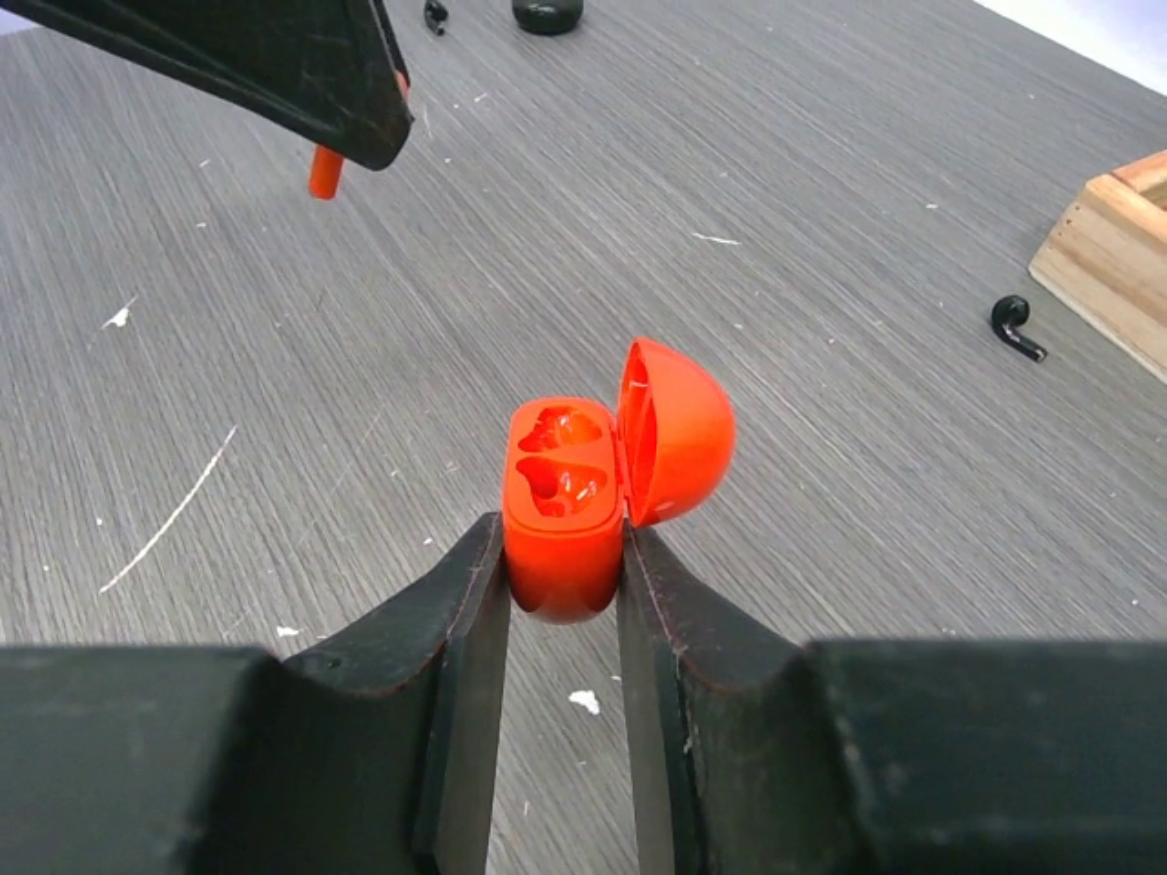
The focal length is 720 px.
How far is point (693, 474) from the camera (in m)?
0.11
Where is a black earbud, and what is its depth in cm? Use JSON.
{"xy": [1011, 310], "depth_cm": 32.1}
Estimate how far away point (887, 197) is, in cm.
38.6
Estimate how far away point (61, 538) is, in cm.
26.6
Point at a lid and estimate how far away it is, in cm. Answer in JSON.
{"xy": [675, 414], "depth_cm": 11.6}
